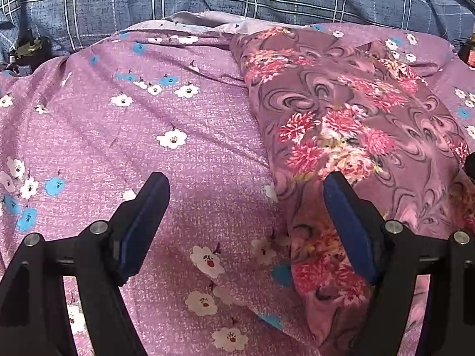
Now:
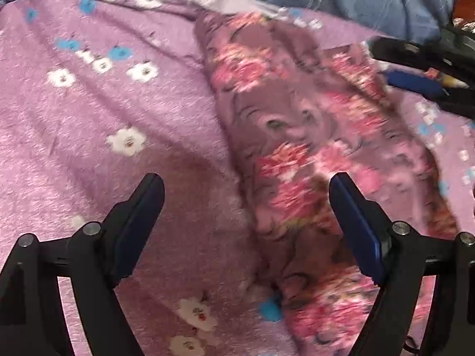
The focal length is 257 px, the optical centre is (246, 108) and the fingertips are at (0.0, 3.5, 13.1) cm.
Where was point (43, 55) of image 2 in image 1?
[107, 86]
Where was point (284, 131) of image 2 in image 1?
[298, 103]
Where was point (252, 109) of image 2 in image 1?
[273, 92]
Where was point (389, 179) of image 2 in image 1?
[405, 145]
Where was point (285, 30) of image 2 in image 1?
[306, 35]
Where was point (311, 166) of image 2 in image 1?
[317, 127]
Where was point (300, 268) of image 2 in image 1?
[305, 219]
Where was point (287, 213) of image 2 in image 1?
[296, 169]
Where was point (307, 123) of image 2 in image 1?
[320, 95]
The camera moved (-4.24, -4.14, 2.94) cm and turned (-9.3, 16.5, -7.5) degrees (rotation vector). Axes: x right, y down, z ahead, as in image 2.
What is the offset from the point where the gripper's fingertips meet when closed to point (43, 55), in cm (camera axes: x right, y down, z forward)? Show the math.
Same point in image 1: (107, 86)
Lens distortion: too large to triangulate
Depth by eye ≈ 16.7 cm
Right of the camera ≈ -17.6 cm
Down from the camera ≈ -4.7 cm
Offset = (right, down, depth) - fingertips = (-17.6, -4.7, 16.7) - (0.0, 3.5, 13.1) = (-17.6, -8.2, 3.6) cm
If I closed now, would that point be between the fingertips? no
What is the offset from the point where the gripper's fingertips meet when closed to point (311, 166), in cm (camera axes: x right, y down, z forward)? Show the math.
Same point in image 1: (317, 127)
Lens distortion: small
Corrected for the turn = (317, 127) rotated by (9.3, -16.5, 7.5) degrees = (241, 89)
Parallax in y = 89 - 166 = -77 px
Pixels from centre = 89 - 108 = -19 px
Depth = (focal length × move down - pixels from centre × move ahead) / parallax = (257 × (-4.14) - (-19) × 2.94) / (-77) = (-1063.98 - (-55.86)) / (-77) = -1008.12 / (-77) = 13.1 cm
Right of the camera ≈ 3.4 cm
Down from the camera ≈ 3.1 cm
Offset = (right, down, depth) - fingertips = (3.4, 3.1, 13.1) - (0.0, 3.5, 13.1) = (3.4, -0.4, 0.0) cm
If I closed now, would that point be between the fingertips? maybe
